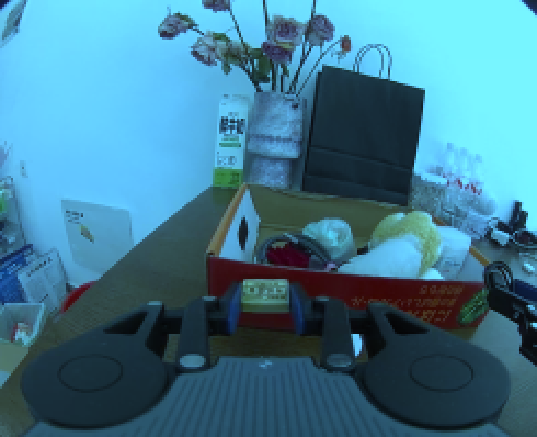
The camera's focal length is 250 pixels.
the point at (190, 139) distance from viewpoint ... 676 mm
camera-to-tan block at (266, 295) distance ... 126 mm
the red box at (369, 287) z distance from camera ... 183 mm
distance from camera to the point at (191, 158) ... 697 mm
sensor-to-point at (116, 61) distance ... 596 mm
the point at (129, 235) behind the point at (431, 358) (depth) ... 781 mm
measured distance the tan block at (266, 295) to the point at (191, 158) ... 654 mm
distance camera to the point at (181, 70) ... 599 mm
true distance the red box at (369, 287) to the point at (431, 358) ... 137 mm
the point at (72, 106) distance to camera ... 671 mm
